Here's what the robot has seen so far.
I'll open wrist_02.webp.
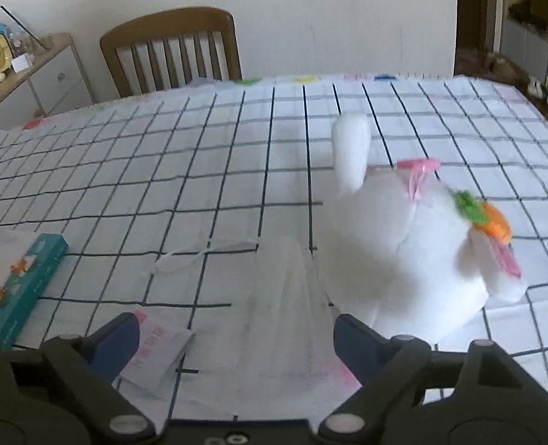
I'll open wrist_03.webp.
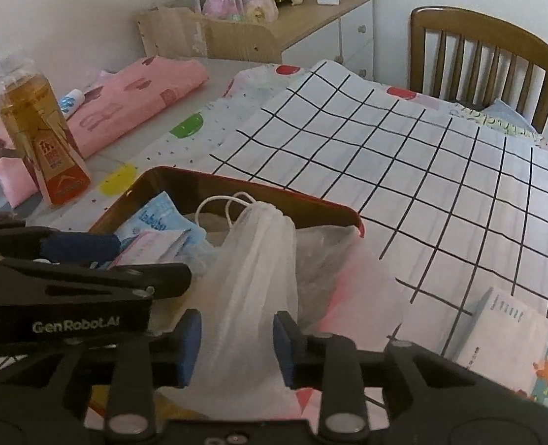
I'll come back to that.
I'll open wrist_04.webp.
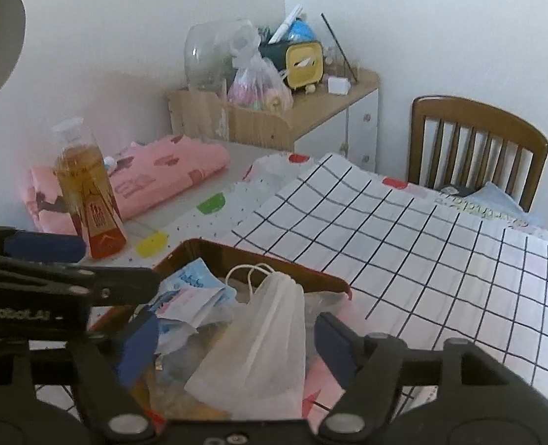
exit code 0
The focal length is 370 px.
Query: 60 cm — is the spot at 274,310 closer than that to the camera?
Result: yes
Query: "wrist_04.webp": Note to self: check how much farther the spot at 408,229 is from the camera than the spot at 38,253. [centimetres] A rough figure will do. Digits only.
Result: 29
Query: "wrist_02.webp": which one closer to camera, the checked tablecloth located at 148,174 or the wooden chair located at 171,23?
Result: checked tablecloth
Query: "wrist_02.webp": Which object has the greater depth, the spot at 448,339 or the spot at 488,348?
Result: spot at 448,339
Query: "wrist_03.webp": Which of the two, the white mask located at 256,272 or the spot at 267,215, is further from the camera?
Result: spot at 267,215
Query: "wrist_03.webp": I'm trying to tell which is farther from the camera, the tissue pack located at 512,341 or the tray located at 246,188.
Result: tray
